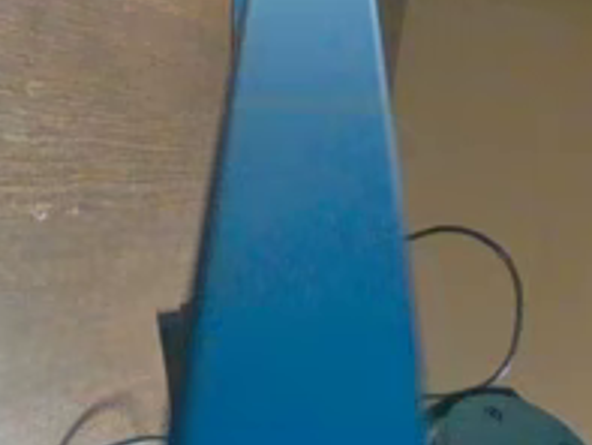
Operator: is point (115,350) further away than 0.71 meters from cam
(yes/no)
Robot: No
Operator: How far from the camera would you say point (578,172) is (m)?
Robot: About 1.010 meters
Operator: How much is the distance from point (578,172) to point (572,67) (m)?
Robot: About 0.109 meters
